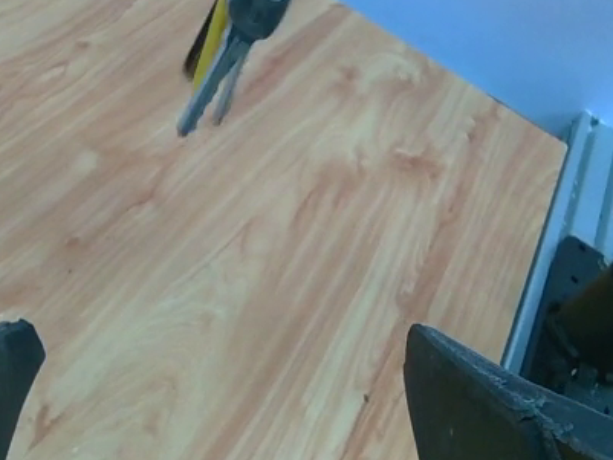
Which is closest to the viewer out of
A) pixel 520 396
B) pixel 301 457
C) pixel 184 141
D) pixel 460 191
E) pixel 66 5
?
pixel 520 396

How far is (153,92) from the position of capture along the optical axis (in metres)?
0.476

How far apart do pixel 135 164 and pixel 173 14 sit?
180mm

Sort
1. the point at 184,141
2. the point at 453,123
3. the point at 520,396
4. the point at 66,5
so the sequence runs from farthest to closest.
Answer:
the point at 453,123, the point at 66,5, the point at 184,141, the point at 520,396

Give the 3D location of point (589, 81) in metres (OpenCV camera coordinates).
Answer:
(0.275, -0.145, 0.699)

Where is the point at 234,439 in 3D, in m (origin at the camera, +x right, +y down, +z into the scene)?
(-0.038, 0.109, 0.338)

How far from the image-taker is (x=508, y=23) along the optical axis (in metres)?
0.695

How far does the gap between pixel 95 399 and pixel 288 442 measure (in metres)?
0.105

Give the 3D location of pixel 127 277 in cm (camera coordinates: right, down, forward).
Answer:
(-10.4, 2.7, 37.1)

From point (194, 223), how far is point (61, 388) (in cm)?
14.1

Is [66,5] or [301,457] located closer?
[301,457]

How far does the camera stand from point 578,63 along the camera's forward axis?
69.3 centimetres

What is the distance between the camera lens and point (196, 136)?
18.36 inches

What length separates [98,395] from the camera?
1.051 ft

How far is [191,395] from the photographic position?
0.342 meters

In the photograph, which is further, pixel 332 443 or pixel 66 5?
pixel 66 5

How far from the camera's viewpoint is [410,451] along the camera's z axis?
378 mm

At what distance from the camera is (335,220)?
18.57 inches

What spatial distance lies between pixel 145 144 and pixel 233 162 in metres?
0.062

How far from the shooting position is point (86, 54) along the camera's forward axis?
0.474 metres

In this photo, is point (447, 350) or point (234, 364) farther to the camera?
point (234, 364)

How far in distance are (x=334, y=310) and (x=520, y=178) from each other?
0.261 m

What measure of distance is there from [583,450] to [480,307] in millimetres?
401
